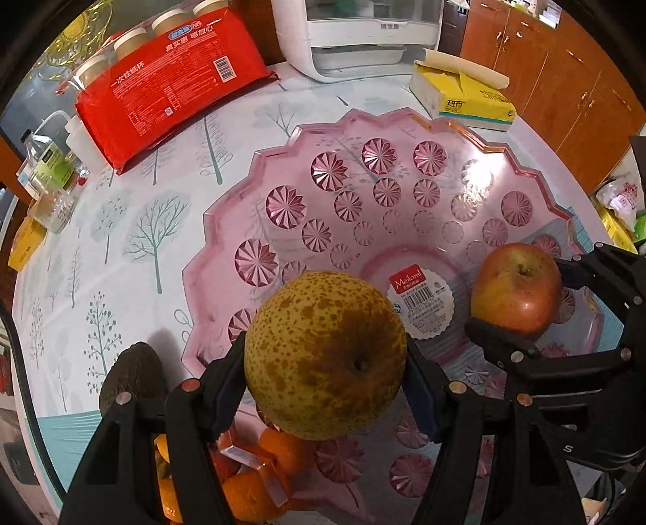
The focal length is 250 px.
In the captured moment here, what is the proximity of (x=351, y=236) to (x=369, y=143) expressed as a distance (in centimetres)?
7.5

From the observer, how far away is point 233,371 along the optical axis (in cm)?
8.2

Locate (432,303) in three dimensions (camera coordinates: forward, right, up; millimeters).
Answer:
(168, 81, -21)

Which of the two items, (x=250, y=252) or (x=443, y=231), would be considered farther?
(x=443, y=231)

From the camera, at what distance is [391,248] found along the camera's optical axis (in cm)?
18.6

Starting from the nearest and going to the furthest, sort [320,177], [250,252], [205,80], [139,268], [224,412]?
[224,412], [250,252], [320,177], [139,268], [205,80]

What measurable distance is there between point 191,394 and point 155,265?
7.37 inches

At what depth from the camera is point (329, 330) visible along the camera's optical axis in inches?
3.03

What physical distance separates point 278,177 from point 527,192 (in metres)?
0.196

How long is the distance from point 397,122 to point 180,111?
0.295 m

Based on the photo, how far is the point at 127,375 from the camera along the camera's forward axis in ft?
0.398

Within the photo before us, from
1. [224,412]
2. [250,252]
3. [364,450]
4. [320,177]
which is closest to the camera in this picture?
[224,412]

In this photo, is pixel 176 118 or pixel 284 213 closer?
pixel 284 213

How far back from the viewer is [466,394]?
6.5cm

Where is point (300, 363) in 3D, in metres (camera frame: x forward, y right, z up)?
(0.073, -0.006, -0.028)

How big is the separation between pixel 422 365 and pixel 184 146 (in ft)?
1.175

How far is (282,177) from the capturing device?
156 mm

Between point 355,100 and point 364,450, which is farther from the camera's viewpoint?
point 355,100

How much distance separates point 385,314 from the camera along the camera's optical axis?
0.286 ft

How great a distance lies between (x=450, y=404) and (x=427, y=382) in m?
0.012

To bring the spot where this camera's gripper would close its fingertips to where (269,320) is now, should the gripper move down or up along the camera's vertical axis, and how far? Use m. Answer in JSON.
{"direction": "up", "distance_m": 0.018}

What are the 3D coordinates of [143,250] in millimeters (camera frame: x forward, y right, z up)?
(210, -186, 24)

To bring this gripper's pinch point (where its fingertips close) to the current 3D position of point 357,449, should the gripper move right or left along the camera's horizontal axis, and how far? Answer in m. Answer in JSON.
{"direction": "right", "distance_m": 0.019}

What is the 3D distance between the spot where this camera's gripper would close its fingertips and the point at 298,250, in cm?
6.2

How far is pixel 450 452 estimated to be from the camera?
0.148 ft

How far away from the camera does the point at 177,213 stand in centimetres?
22.3

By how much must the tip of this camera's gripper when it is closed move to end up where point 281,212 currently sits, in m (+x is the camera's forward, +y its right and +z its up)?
(0.028, -0.026, 0.075)
